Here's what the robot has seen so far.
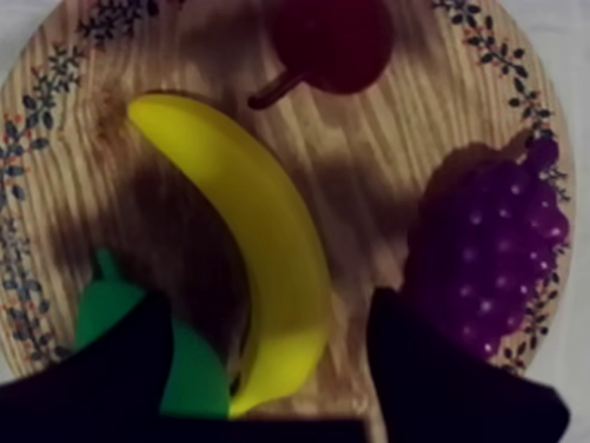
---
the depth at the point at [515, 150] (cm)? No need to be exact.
about 21 cm
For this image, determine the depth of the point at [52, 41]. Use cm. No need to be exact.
about 16 cm
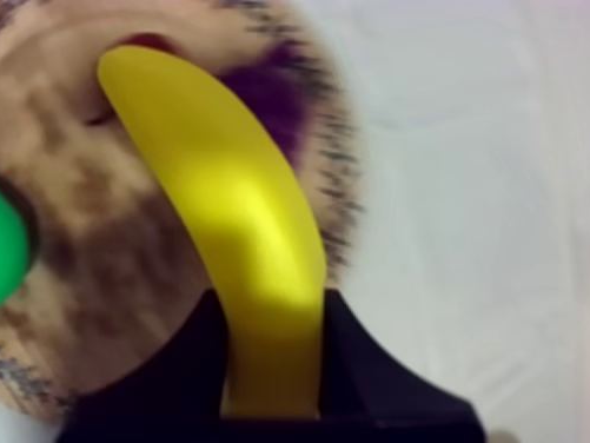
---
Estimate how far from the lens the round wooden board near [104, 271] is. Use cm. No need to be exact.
about 25 cm
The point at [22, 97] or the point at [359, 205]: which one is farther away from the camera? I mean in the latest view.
the point at [359, 205]
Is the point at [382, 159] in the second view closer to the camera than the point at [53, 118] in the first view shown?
no
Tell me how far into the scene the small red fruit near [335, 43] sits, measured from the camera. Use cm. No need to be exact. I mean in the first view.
about 16 cm
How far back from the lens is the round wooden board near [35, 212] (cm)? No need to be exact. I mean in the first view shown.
about 17 cm
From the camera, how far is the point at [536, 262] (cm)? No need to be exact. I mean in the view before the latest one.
about 18 cm
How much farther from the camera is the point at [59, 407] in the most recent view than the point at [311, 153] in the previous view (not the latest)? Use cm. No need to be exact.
4 cm
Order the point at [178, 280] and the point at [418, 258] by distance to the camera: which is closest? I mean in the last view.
the point at [178, 280]
